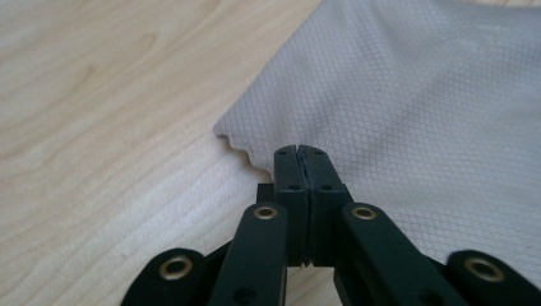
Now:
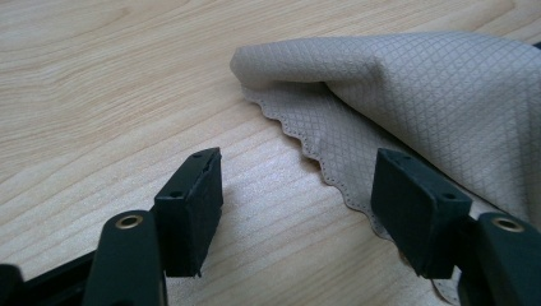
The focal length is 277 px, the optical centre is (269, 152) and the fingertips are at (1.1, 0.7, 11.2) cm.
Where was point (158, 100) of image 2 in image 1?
[145, 168]
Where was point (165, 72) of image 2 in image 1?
[144, 135]
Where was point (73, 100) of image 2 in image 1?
[64, 181]
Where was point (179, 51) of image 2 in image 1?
[153, 109]
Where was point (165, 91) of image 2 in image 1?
[149, 157]
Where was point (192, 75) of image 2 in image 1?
[171, 135]
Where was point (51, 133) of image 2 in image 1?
[53, 220]
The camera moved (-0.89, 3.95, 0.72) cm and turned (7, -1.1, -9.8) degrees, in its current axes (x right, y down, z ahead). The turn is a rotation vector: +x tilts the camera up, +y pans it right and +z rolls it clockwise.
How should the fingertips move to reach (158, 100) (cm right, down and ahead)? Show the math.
Same point in image 1: (145, 168)
Lens distortion: small
Corrected for the turn = (145, 168) rotated by (-7, 1.1, 9.8) degrees = (146, 181)
Shift in y = 181 - 100 = 81 px
Pixels from centre = 181 - 152 = 29 px
Depth = (focal length * move down - pixels from centre * move ahead) / shift = (277 * 3.95 - 29 * 0.72) / 81 = (1094.15 - 20.88) / 81 = 1073.27 / 81 = 13.3 cm
Right of the camera = (x - centre x) * depth / focal length = (158 - 269) * 13.3 / 277 = -5.3 cm
Down from the camera = (y - centre y) * depth / focal length = (100 - 152) * 13.3 / 277 = -2.5 cm
Offset = (right, down, depth) - fingertips = (-5.3, -2.5, 13.3) - (1.1, 0.7, 11.2) = (-6.4, -3.2, 2.1) cm
Between the fingers? no
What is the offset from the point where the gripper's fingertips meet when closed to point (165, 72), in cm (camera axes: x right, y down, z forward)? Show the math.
Same point in image 1: (144, 135)
Lens distortion: small
Corrected for the turn = (144, 135) rotated by (-7, 1.1, 9.8) degrees = (153, 148)
Shift in y = 148 - 72 = 76 px
Pixels from centre = 148 - 152 = -4 px
Depth = (focal length * move down - pixels from centre * move ahead) / shift = (277 * 3.95 - (-4) * 0.72) / 76 = (1094.15 - (-2.88)) / 76 = 1097.03 / 76 = 14.4 cm
Right of the camera = (x - centre x) * depth / focal length = (165 - 269) * 14.4 / 277 = -5.4 cm
Down from the camera = (y - centre y) * depth / focal length = (72 - 152) * 14.4 / 277 = -4.2 cm
Offset = (right, down, depth) - fingertips = (-5.4, -4.2, 14.4) - (1.1, 0.7, 11.2) = (-6.5, -4.9, 3.2) cm
Between the fingers? no
